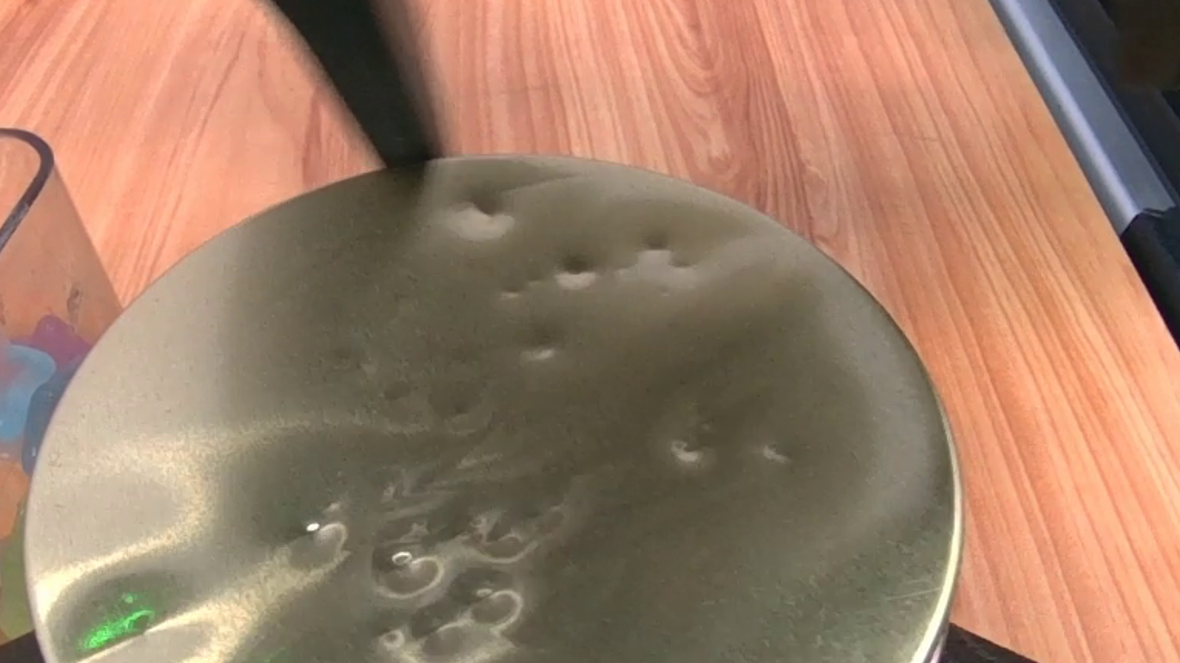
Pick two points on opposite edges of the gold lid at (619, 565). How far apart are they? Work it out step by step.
True span ≈ 7.5 cm
Endpoints: (28, 565), (958, 565)
Span in the image = 958 - 28 = 930 px
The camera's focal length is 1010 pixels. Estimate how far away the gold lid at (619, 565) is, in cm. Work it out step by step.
Distance from the camera = focal length × true span / span in the image = 1010 × 7.5 / 930 = 8.1 cm
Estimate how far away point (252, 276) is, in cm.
10.2
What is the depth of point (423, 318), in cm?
9.7
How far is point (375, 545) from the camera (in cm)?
8.2
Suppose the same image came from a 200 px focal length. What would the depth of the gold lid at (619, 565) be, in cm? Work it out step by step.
Distance from the camera = focal length × true span / span in the image = 200 × 7.5 / 930 = 1.6 cm
